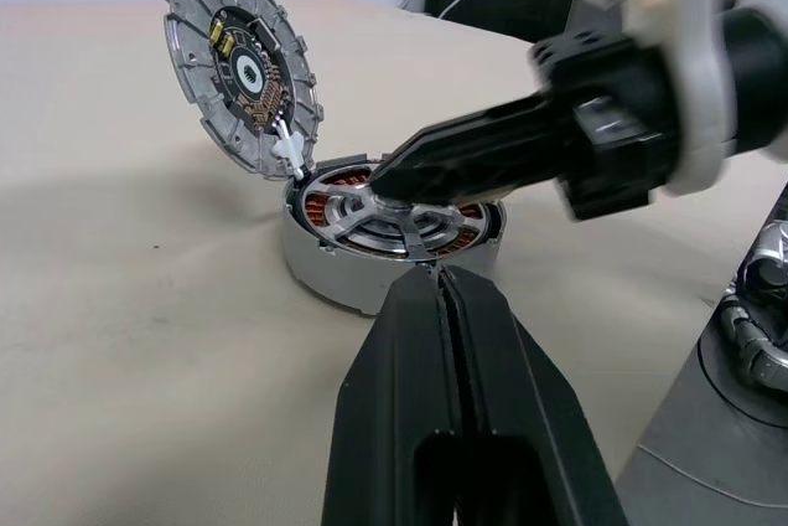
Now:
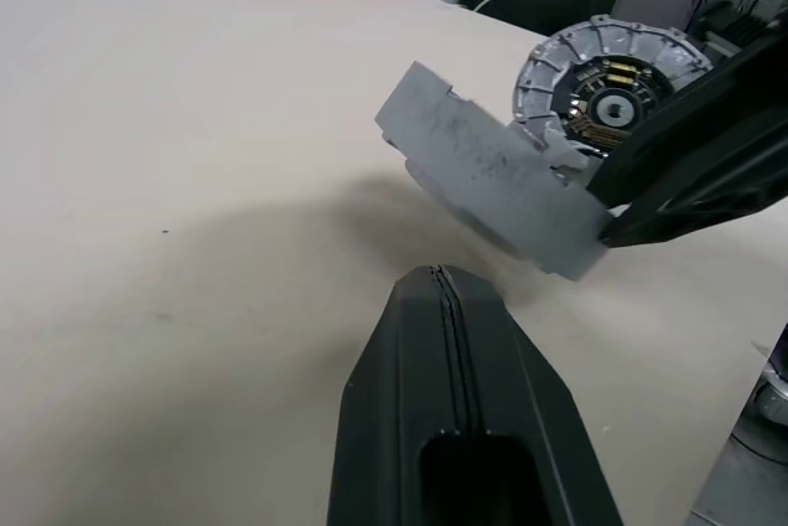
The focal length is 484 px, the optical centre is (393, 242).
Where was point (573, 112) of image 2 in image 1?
moved
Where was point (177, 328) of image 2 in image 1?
[175, 330]
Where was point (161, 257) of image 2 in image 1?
[155, 271]
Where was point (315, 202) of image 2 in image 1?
hidden
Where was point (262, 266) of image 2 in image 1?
[248, 271]
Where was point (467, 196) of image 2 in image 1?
moved
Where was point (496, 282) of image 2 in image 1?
hidden
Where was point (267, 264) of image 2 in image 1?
[252, 269]
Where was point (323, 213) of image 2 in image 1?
hidden
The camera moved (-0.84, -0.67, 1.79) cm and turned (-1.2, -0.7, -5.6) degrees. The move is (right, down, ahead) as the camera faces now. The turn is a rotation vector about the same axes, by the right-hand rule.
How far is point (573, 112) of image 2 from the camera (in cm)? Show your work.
Same point in image 1: it moved, so can't triangulate
Depth by eye: about 17.4 cm
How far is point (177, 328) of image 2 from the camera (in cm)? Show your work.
Same point in image 1: (175, 330)
Lens distortion: small
Without the rotation = (175, 330) rotated by (1.2, 0.7, 5.6) degrees = (176, 298)
Shift in y = 298 - 328 = -30 px
Pixels from centre = 298 - 242 = 56 px
Depth = (focal length * move down - pixels from centre * move ahead) / shift = (484 * (-0.67) - 56 * 1.79) / (-30) = (-324.28 - 100.24) / (-30) = -424.52 / (-30) = 14.2 cm
